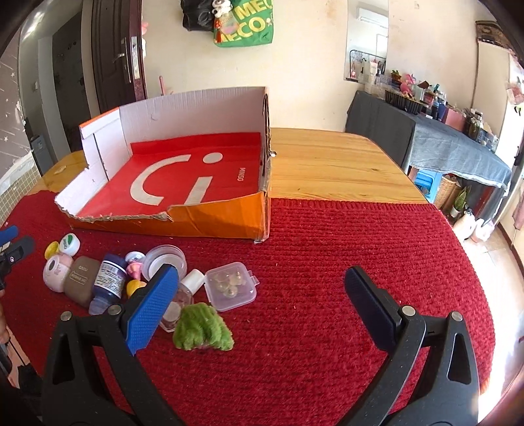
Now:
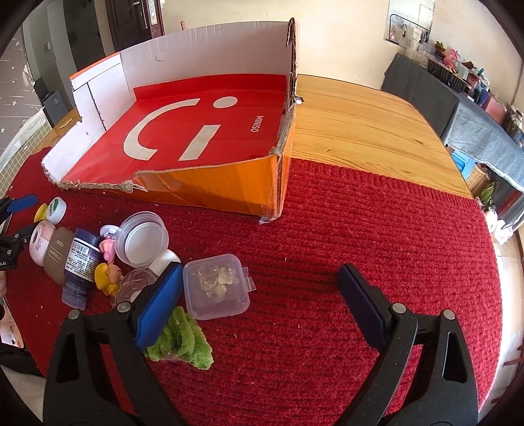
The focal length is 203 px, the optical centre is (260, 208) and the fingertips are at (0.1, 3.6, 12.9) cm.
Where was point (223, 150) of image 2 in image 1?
[219, 195]
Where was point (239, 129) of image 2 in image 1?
[228, 180]
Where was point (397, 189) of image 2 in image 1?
[355, 208]
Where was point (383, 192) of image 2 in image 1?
[343, 212]
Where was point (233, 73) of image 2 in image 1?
[217, 133]
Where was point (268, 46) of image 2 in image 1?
[245, 108]
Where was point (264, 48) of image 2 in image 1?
[241, 110]
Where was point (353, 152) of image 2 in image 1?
[318, 187]
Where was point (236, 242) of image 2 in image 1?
[239, 257]
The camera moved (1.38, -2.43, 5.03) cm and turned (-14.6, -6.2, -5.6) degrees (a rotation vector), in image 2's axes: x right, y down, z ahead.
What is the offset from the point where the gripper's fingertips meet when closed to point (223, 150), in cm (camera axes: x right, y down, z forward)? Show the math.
In image 1: (219, 195)
Lens distortion: small
Corrected for the turn = (219, 195) rotated by (14.6, 6.2, 5.6) degrees = (244, 139)
Parallax in x = 244 - 223 = 21 px
Pixels from centre = 244 - 260 = -16 px
Depth = (focal length × move right - pixels from centre × move ahead) / parallax = (203 × 1.38 - (-16) × 5.03) / 21 = (280.14 - (-80.48)) / 21 = 360.62 / 21 = 17.2 cm
Right of the camera ≈ -3.3 cm
Down from the camera ≈ -5.1 cm
Offset = (right, down, depth) - fingertips = (-3.3, -5.1, 17.2) - (0.1, 3.6, 12.9) = (-3.4, -8.7, 4.3) cm
If I closed now, would that point be between the fingertips? no
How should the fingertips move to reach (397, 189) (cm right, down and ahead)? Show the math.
In image 1: (355, 208)
Lens distortion: too large to triangulate
Depth by eye ≈ 14.9 cm
Right of the camera ≈ 12.1 cm
Down from the camera ≈ -1.7 cm
Offset = (right, down, depth) - fingertips = (12.1, -1.7, 14.9) - (0.1, 3.6, 12.9) = (12.0, -5.3, 2.0) cm
If I closed now, would that point be between the fingertips? no
